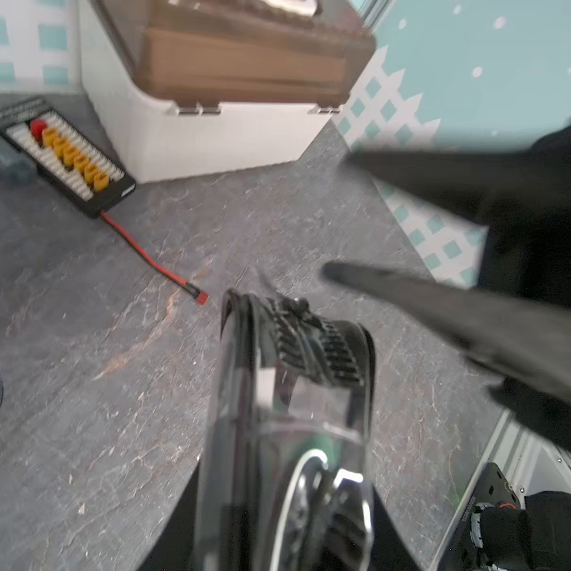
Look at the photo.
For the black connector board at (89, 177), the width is 3 inches.
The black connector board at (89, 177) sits 14 inches from the camera.
